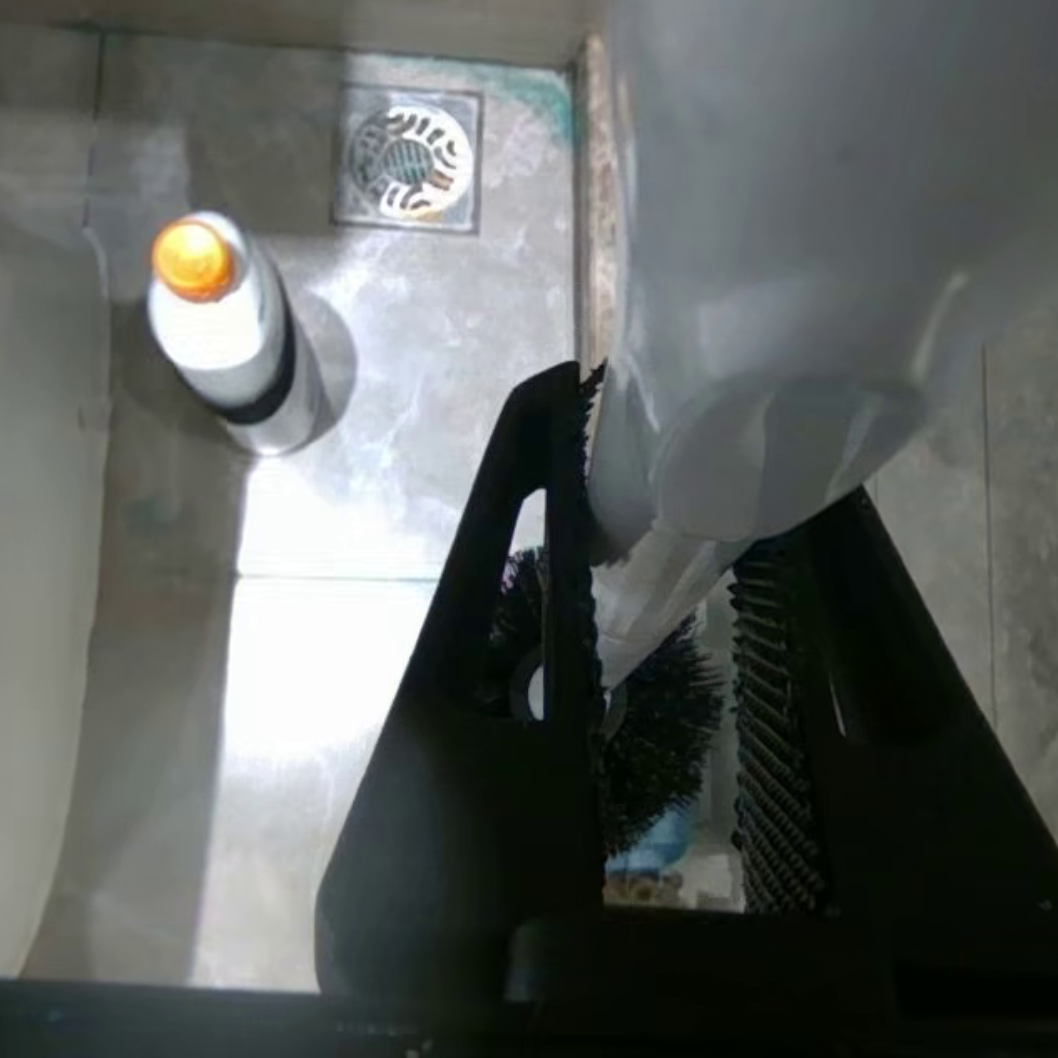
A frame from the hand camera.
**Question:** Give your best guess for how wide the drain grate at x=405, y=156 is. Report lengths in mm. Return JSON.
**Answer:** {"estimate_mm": 97}

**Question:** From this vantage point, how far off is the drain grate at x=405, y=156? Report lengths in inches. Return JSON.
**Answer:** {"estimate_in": 29.8}

